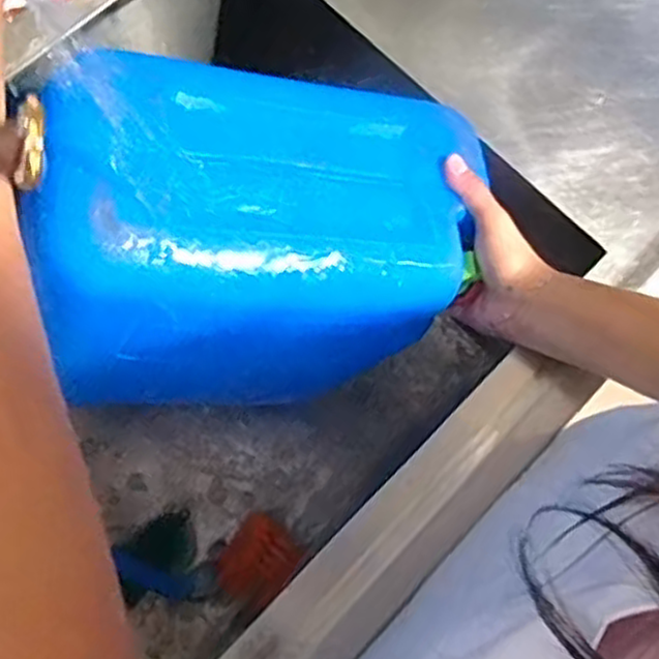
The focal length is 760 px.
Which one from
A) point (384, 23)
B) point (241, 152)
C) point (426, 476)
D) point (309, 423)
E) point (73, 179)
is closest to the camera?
point (73, 179)

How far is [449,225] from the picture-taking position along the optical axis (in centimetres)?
53.2

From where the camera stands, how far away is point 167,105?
466 millimetres

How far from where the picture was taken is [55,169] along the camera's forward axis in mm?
424

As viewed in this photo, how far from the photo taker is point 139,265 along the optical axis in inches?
16.93

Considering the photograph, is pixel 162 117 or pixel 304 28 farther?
pixel 304 28

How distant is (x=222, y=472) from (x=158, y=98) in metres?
0.50

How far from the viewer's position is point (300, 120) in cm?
50.8

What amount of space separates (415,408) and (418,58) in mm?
429

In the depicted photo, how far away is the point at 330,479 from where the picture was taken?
86.9 cm

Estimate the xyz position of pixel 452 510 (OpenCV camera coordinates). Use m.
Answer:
(0.082, 0.120, 0.527)

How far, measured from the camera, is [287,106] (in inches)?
20.08

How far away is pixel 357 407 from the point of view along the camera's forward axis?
2.955ft

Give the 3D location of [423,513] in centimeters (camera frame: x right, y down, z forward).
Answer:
(6.3, 12.3, 53.5)

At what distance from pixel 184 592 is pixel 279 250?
0.48 metres

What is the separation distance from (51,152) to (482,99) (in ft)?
1.12

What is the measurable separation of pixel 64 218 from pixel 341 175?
0.604ft

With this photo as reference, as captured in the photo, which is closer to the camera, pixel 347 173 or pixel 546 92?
pixel 347 173

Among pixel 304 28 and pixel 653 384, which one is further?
pixel 304 28

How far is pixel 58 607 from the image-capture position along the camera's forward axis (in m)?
0.24

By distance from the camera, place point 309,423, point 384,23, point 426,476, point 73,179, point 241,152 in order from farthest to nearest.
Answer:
1. point 309,423
2. point 384,23
3. point 426,476
4. point 241,152
5. point 73,179

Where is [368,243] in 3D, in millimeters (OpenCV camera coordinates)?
(25, -58, 500)

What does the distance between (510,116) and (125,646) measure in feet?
1.59
